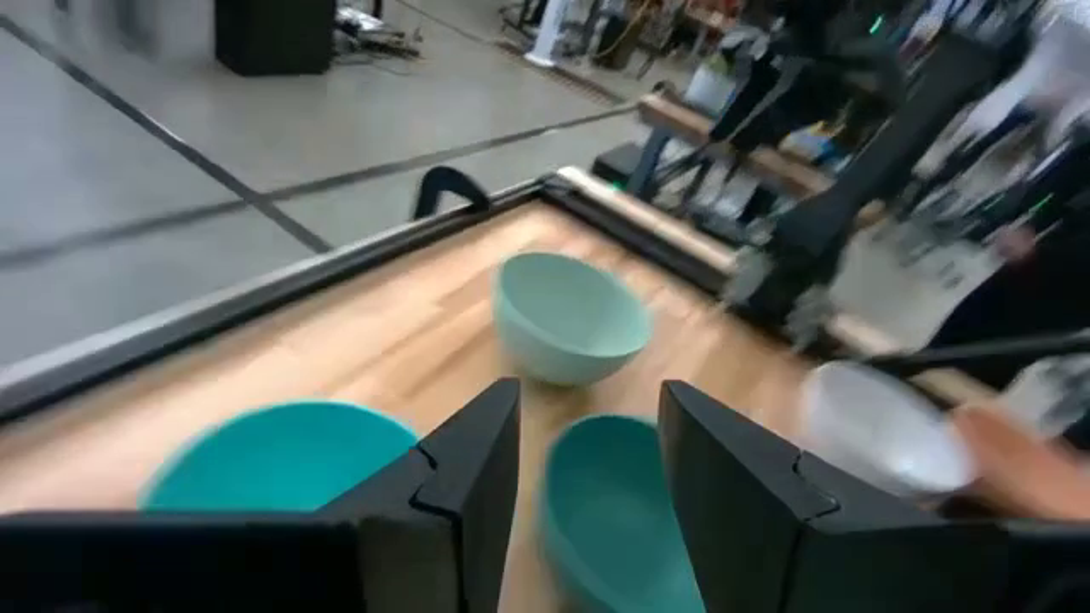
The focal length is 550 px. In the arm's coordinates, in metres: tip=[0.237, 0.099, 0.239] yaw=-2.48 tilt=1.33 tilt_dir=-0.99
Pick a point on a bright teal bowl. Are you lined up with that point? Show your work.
Bright teal bowl: at (281, 460)
Going straight down, the gripper lands: below the image
Error right in the image ≈ -0.104 m
Error up in the image ≈ 0.127 m
Image right, in the arm's axes = (cos(yaw), sin(yaw)) = (cos(-2.48), sin(-2.48)) = (-0.789, -0.614)
Image up, in the arm's axes = (-sin(yaw), cos(yaw)) = (0.614, -0.789)
Move = error right × image right + error up × image up = -0.104 × (-0.789, -0.614) + 0.127 × (0.614, -0.789) = (0.160, -0.036) m
New position = tip + move = (0.237, 0.099) + (0.160, -0.036) = (0.397, 0.063) m
Length of the move = √(0.160² + (-0.036)²) = 0.164 m
Lined up (within 0.02 m)? 0.164 ≥ 0.02, so no
